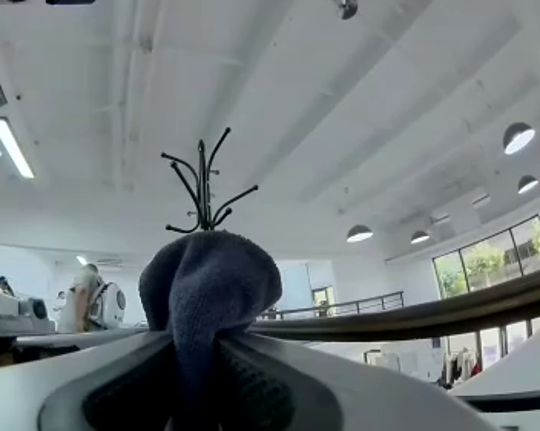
Operator: Does the point at 151,83 fall at a range of less than 1 m from the camera? Answer yes or no.
Robot: no
Operator: Does the dark blue cloth located at 198,310 fall at a range of less than 0.07 m from the camera? Answer yes or no.
Robot: no
Operator: Does the point at 117,23 fall at a range of less than 0.6 m from the camera? Answer yes or no.
Robot: no
